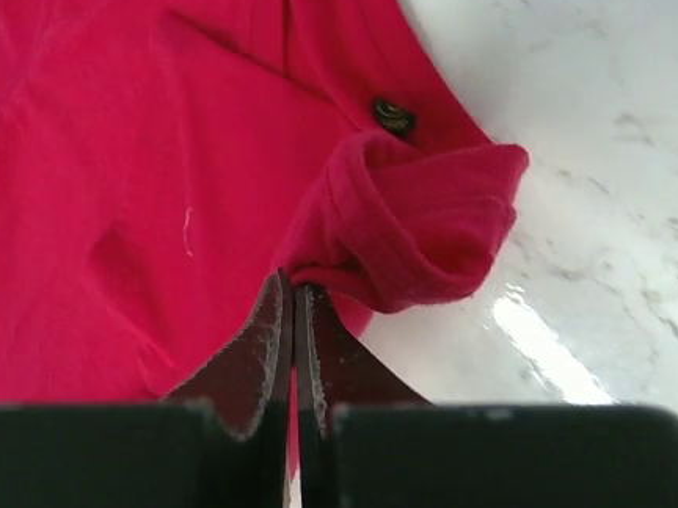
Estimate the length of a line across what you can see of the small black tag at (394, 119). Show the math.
Real size ≈ 1.6 cm
Opposite edges: (372, 108), (412, 129)
Size in pixels = √((412 − 372)² + (129 − 108)²) = 45 px
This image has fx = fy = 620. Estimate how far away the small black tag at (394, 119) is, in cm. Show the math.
Depth = focal length × real size ÷ size in pixels = 620 × 1.6 ÷ 45 = 22.0 cm
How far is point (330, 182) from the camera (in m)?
0.15
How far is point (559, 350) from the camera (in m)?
0.20
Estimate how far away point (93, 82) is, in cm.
29.5
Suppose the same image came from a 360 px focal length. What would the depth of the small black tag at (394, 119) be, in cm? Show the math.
Depth = focal length × real size ÷ size in pixels = 360 × 1.6 ÷ 45 = 12.8 cm
